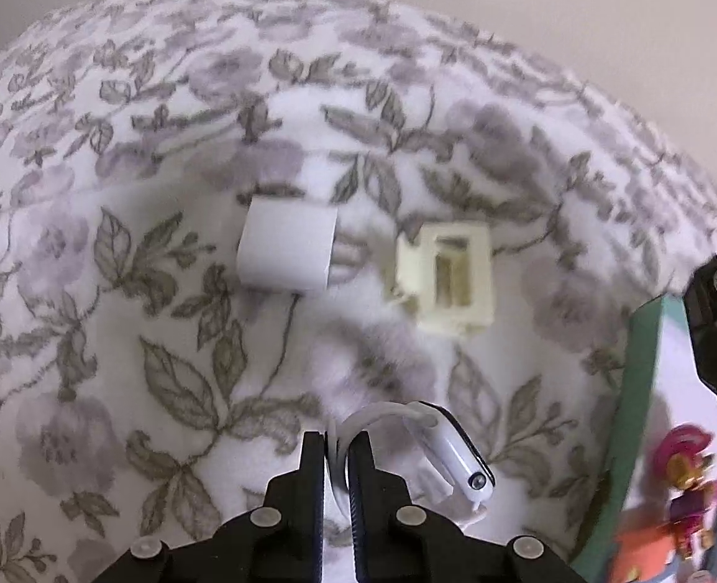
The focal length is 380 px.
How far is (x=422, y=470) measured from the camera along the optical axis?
14.9cm

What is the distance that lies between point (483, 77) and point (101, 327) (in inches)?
12.98

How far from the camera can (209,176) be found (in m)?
0.206

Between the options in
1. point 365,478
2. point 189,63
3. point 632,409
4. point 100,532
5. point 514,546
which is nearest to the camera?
point 514,546

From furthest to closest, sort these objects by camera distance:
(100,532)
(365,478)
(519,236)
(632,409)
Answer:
1. (519,236)
2. (632,409)
3. (100,532)
4. (365,478)

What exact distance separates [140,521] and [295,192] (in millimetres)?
189

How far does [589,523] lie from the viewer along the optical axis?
0.480 ft

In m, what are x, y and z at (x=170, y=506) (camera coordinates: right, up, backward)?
(-0.085, -0.096, -0.138)

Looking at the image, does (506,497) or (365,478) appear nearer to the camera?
(365,478)

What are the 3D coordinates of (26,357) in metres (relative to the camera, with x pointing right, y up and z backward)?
(-0.187, -0.030, -0.153)

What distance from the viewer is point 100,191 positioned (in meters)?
0.188

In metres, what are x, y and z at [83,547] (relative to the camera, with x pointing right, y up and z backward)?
(-0.137, -0.123, -0.121)

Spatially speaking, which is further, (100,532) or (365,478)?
(100,532)

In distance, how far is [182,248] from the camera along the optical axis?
0.617 ft

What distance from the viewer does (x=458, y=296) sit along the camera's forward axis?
166 millimetres

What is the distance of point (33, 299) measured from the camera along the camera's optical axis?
0.547ft

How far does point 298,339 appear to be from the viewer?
0.578 feet

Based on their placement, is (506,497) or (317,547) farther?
(506,497)

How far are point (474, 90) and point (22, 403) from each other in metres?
0.373

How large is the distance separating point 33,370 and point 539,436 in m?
0.276

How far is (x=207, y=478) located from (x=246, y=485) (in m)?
0.019

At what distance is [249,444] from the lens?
0.507ft

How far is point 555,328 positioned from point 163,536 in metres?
0.229
